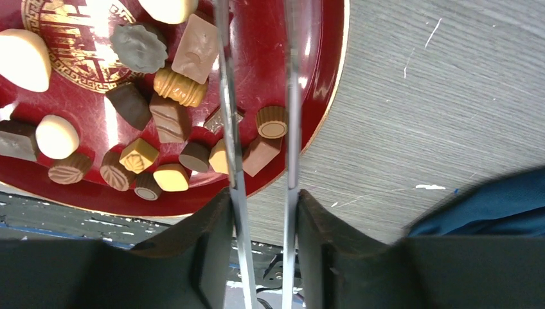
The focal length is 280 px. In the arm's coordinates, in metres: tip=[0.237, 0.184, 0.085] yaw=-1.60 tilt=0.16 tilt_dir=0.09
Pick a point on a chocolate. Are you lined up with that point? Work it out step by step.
Chocolate: pixel (129, 103)
Where the gripper would land: (266, 129)
Error right in the picture ≈ -0.085 m
Error up in the picture ≈ 0.024 m
Picture right, in the arm's axes = (cos(yaw), sin(yaw)) = (cos(-1.60), sin(-1.60)) = (-0.029, -1.000)
Picture up, in the arm's axes = (-sin(yaw), cos(yaw)) = (1.000, -0.029)
Move = error right × picture right + error up × picture up = -0.085 × (-0.029, -1.000) + 0.024 × (1.000, -0.029) = (0.026, 0.084) m
New position = tip + move = (0.237, 0.184) + (0.026, 0.084) = (0.263, 0.268) m
Length of the move = √(0.026² + 0.084²) = 0.088 m
Lined up (within 0.02 m)? 0.088 ≥ 0.02, so no
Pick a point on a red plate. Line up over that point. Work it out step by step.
Red plate: pixel (72, 22)
Where the gripper would land: (266, 129)
Error right in the picture ≈ -0.112 m
Error up in the picture ≈ 0.065 m
Picture right, in the arm's axes = (cos(yaw), sin(yaw)) = (cos(-1.60), sin(-1.60)) = (-0.029, -1.000)
Picture up, in the arm's axes = (-sin(yaw), cos(yaw)) = (1.000, -0.029)
Move = error right × picture right + error up × picture up = -0.112 × (-0.029, -1.000) + 0.065 × (1.000, -0.029) = (0.068, 0.110) m
New position = tip + move = (0.237, 0.184) + (0.068, 0.110) = (0.305, 0.294) m
Length of the move = √(0.068² + 0.110²) = 0.129 m
Lined up to begin with (within 0.02 m)? 0.129 ≥ 0.02, so no
